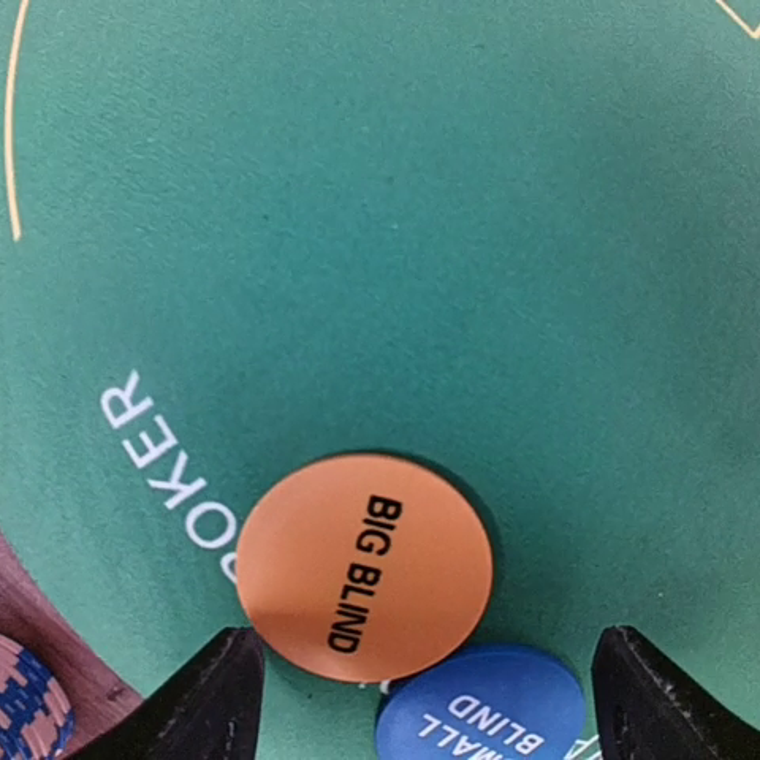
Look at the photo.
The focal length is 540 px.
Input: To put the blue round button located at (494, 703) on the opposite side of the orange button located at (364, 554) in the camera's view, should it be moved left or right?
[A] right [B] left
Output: [B]
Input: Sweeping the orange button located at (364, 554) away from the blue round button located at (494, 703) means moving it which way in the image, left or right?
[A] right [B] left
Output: [B]
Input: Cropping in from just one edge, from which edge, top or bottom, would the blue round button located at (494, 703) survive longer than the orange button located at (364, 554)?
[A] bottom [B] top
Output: [B]
